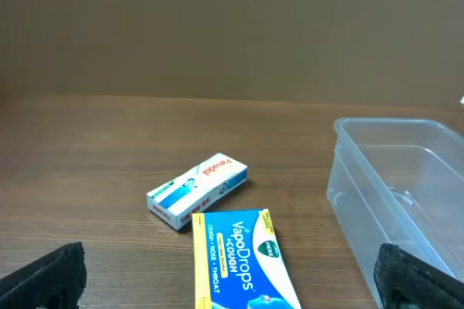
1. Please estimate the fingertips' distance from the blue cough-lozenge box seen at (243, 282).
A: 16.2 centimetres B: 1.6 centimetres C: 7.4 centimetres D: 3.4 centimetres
A
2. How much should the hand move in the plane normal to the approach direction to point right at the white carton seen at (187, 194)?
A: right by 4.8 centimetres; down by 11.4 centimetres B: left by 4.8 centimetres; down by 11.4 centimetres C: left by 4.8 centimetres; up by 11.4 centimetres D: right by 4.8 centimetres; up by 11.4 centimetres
B
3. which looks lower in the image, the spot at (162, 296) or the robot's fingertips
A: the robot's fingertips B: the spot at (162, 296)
B
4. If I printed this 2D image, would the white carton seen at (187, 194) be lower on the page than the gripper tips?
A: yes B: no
B
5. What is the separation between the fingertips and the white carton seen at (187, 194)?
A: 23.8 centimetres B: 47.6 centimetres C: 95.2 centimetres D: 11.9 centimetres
A
